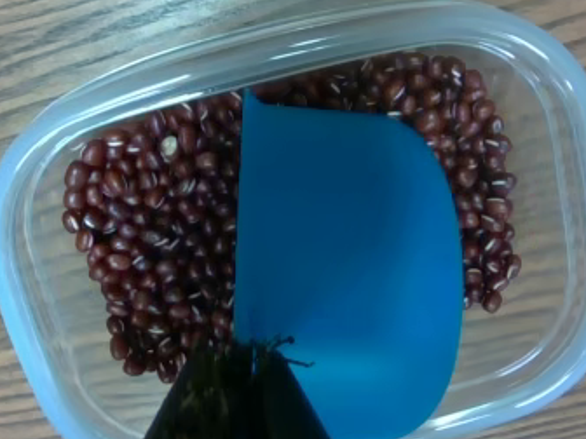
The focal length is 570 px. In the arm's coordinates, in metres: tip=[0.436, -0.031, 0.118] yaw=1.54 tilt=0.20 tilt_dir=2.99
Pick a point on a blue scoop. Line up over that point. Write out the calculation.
Blue scoop: at (351, 286)
Where the gripper would land: (249, 342)
Offset right in the image ≈ 0.020 m
Offset up in the image ≈ 0.009 m
Image right, in the arm's axes = (cos(yaw), sin(yaw)) = (cos(1.54), sin(1.54)) = (0.031, 1.000)
Image up, in the arm's axes = (-sin(yaw), cos(yaw)) = (-1.000, 0.031)
Move = offset right × image right + offset up × image up = 0.020 × (0.031, 1.000) + 0.009 × (-1.000, 0.031) = (-0.008, 0.020) m
Goal = tip + move = (0.436, -0.031) + (-0.008, 0.020) = (0.428, -0.011) m
Length of the move = √((-0.008)² + 0.020²) = 0.022 m
Lined up already (within 0.02 m)? 0.022 ≥ 0.02, so no
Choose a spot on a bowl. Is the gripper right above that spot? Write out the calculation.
Bowl: at (75, 382)
Where the gripper would land: (249, 342)
Offset right in the image ≈ -0.048 m
Offset up in the image ≈ -0.039 m
Image right, in the arm's axes = (cos(yaw), sin(yaw)) = (cos(1.54), sin(1.54)) = (0.031, 1.000)
Image up, in the arm's axes = (-sin(yaw), cos(yaw)) = (-1.000, 0.031)
Move = offset right × image right + offset up × image up = -0.048 × (0.031, 1.000) + (-0.039) × (-1.000, 0.031) = (0.038, -0.049) m
Goal = tip + move = (0.436, -0.031) + (0.038, -0.049) = (0.474, -0.080) m
Length of the move = √(0.038² + (-0.049)²) = 0.062 m
Lined up (within 0.02 m)? 0.062 ≥ 0.02, so no
